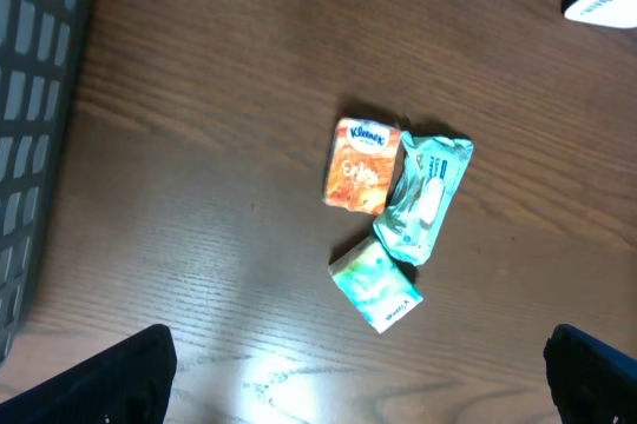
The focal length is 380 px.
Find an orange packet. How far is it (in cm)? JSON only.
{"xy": [366, 140], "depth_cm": 31.0}
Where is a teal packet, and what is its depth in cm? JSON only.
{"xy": [409, 222], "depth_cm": 32.8}
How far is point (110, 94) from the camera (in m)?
0.30
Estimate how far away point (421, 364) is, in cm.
39.4
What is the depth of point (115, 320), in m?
0.33
